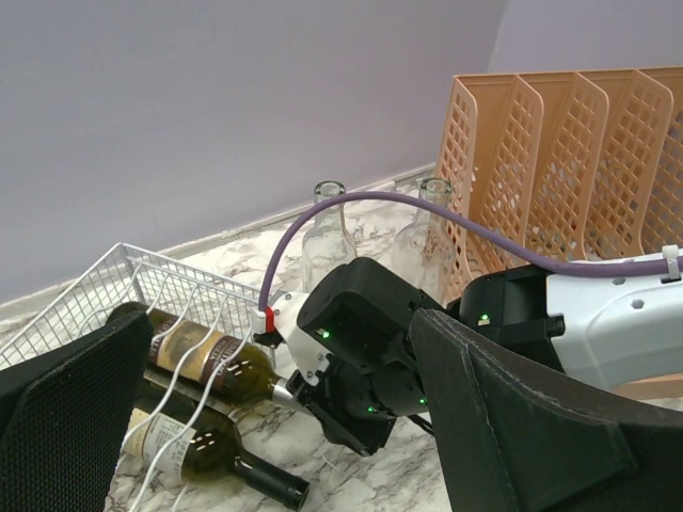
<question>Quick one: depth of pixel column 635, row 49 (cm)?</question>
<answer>approx. 69.8 cm</answer>
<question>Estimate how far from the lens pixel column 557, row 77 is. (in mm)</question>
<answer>approx. 621 mm</answer>
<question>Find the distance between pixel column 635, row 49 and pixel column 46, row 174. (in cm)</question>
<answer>approx. 84.1 cm</answer>
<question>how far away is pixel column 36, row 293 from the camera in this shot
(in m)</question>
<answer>approx. 0.661 m</answer>
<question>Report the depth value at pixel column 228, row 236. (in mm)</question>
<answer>approx. 776 mm</answer>
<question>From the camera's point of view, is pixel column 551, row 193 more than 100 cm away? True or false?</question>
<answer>false</answer>
